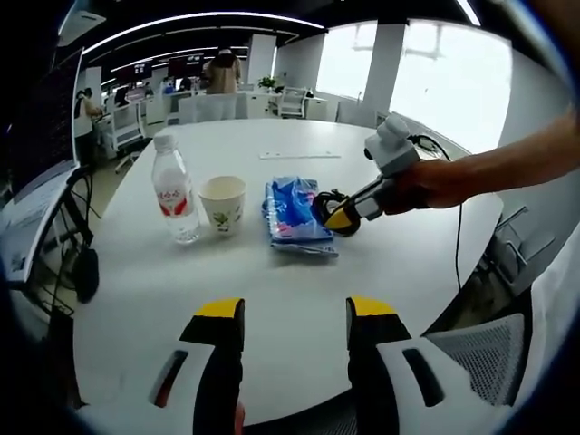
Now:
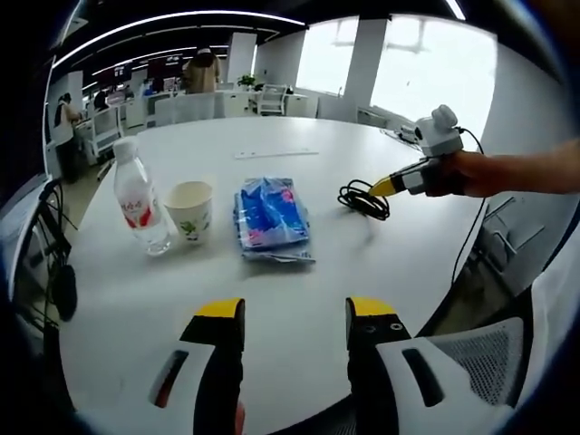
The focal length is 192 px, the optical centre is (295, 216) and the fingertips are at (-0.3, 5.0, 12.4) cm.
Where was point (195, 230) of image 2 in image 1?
[227, 221]
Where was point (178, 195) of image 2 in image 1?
[214, 187]
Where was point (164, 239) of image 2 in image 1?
[194, 229]
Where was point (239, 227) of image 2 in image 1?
[269, 219]
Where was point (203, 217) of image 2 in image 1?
[236, 209]
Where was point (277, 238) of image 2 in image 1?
[306, 233]
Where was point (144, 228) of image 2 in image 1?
[178, 217]
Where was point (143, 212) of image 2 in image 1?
[179, 201]
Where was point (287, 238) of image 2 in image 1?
[314, 234]
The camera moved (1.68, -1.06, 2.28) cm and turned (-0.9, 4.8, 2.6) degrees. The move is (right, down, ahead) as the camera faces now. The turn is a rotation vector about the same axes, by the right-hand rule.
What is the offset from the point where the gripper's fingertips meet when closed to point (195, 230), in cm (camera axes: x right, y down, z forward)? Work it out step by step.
Match in image 1: (227, 221)
Lens distortion: too large to triangulate
Depth: about 24.1 cm
Right of the camera: about -13.9 cm
Down from the camera: about 2.0 cm
Offset = (right, down, depth) - fingertips = (-13.9, 2.0, 24.1) - (-0.3, 5.0, 12.4) = (-13.6, -3.0, 11.7) cm
Between the fingers? no
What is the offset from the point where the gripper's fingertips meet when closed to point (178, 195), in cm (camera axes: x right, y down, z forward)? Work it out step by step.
Match in image 1: (214, 187)
Lens distortion: too large to triangulate
Depth: about 24.3 cm
Right of the camera: about -17.1 cm
Down from the camera: about -3.1 cm
Offset = (right, down, depth) - fingertips = (-17.1, -3.1, 24.3) - (-0.3, 5.0, 12.4) = (-16.8, -8.1, 11.9) cm
Between the fingers? no
